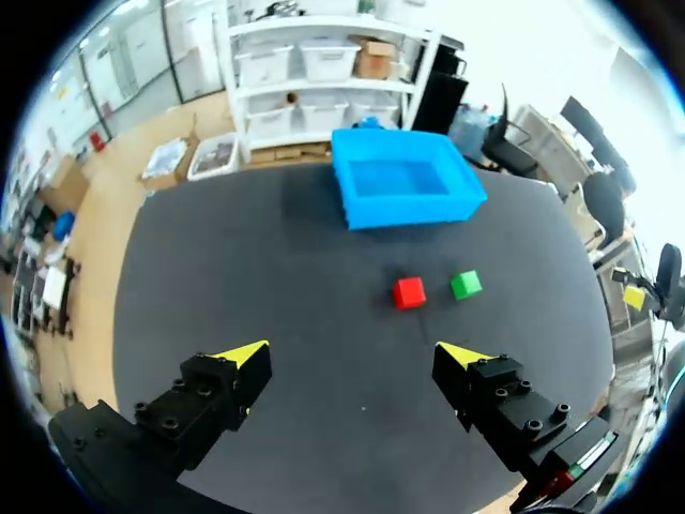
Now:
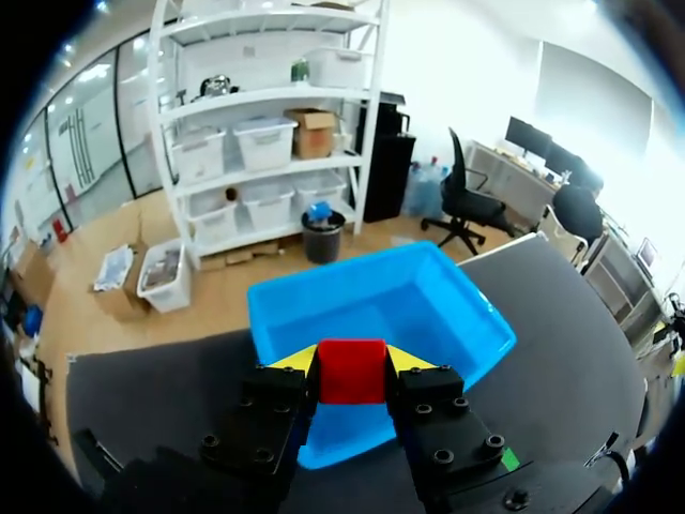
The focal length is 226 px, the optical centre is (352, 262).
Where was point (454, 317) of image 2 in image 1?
[453, 185]
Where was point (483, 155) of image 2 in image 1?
[535, 121]
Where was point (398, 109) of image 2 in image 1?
[457, 54]
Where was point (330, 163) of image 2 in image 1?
[385, 85]
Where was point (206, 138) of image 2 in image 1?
[273, 50]
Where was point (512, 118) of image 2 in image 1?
[571, 97]
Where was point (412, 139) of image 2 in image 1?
[465, 82]
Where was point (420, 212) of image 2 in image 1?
[461, 149]
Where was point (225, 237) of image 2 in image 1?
[278, 134]
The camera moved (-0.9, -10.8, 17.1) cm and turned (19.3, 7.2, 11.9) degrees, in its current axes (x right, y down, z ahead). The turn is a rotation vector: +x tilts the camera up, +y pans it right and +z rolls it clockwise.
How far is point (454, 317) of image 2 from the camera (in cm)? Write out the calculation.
Same point in image 1: (453, 185)
Lens distortion: too large to triangulate
Depth by eye ≈ 25.8 cm
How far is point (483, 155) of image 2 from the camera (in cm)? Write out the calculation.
Same point in image 1: (535, 121)
Lens distortion: too large to triangulate
Depth by eye ≈ 215.3 cm
